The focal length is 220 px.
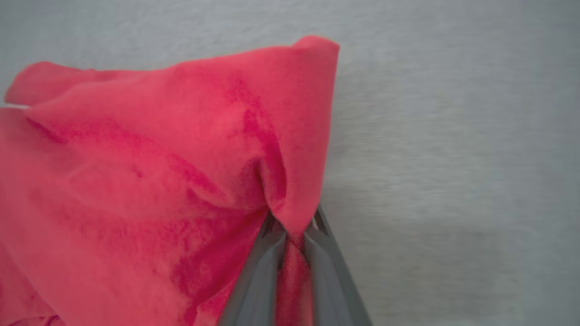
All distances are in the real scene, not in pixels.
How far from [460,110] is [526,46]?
7.1 centimetres

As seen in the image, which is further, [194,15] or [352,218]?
[194,15]

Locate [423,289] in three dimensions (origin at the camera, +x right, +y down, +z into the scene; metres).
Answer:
(0.069, 0.066, 0.113)

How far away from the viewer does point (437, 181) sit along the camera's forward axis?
12.2 centimetres

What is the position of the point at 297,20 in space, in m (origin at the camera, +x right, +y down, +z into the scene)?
(0.006, -0.099, 0.155)

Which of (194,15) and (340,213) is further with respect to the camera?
(194,15)

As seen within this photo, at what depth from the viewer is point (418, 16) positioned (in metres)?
0.148

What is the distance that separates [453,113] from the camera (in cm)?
13.0

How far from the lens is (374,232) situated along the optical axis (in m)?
0.120

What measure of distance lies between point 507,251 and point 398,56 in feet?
0.417

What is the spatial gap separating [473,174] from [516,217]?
0.032 metres

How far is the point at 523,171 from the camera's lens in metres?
0.120

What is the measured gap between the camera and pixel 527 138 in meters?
0.124

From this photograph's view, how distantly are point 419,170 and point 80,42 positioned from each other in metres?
0.269

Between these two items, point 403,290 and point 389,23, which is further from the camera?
point 389,23

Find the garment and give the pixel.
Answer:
(158, 180)

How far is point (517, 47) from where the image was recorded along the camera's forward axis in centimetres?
13.9

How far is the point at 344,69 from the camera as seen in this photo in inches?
5.57
